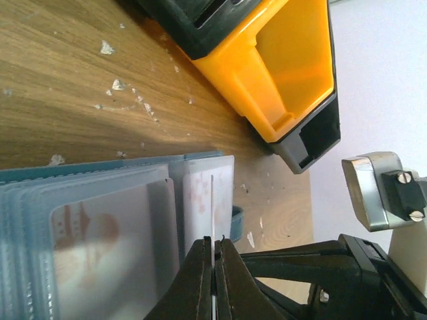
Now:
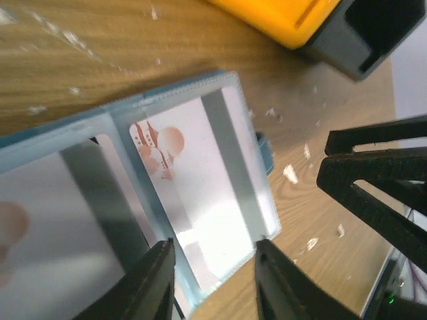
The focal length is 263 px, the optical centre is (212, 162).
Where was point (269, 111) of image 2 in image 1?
[242, 184]
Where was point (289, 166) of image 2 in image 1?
[250, 233]
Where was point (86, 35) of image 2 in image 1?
[155, 107]
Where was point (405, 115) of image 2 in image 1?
[318, 206]
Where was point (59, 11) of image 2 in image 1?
[144, 88]
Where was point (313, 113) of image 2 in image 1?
[266, 192]
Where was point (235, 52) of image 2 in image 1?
[228, 137]
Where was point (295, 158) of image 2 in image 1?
[254, 226]
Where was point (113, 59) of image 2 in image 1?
[166, 127]
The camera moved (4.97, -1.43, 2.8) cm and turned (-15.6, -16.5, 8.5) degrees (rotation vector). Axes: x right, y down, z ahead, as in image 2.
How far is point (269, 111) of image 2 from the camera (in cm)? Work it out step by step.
Match in image 1: (242, 184)
Lens distortion: small
Corrected for the turn = (242, 184) rotated by (15.6, 16.5, -8.5) degrees = (323, 99)
Parallax in x = 323 − 269 = 54 px
Pixels from centre = 323 − 212 = 111 px
Depth = (focal length × move right − pixels from centre × move ahead) ÷ parallax = (263 × 4.97 − 111 × 2.8) ÷ 54 = (1307.11 − 310.8) ÷ 54 = 996.31 ÷ 54 = 18.5 cm
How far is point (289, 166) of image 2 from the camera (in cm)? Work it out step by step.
Match in image 1: (250, 233)
Lens distortion: small
Corrected for the turn = (250, 233) rotated by (15.6, 16.5, -8.5) degrees = (336, 150)
Parallax in x = 336 − 289 = 47 px
Pixels from centre = 336 − 212 = 124 px
Depth = (focal length × move right − pixels from centre × move ahead) ÷ parallax = (263 × 4.97 − 124 × 2.8) ÷ 47 = (1307.11 − 347.2) ÷ 47 = 959.91 ÷ 47 = 20.4 cm
